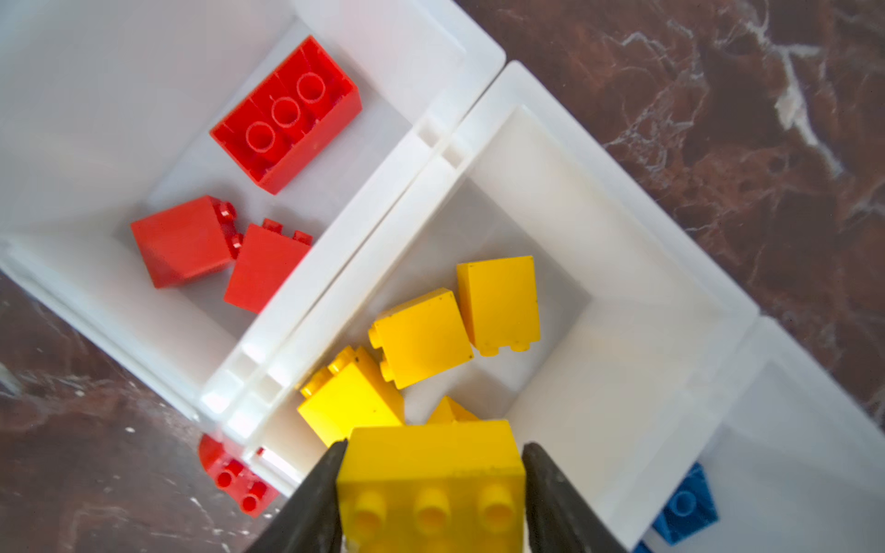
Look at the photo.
**Question:** Which is positioned closer to the gripper's fingertips, the six-stud yellow brick at (431, 482) or the blue brick at (687, 515)?
**Answer:** The six-stud yellow brick

**Question:** Is the small yellow brick at (496, 285) within the 10 centimeters mark from the gripper's fingertips when measured in a straight line?
**Answer:** Yep

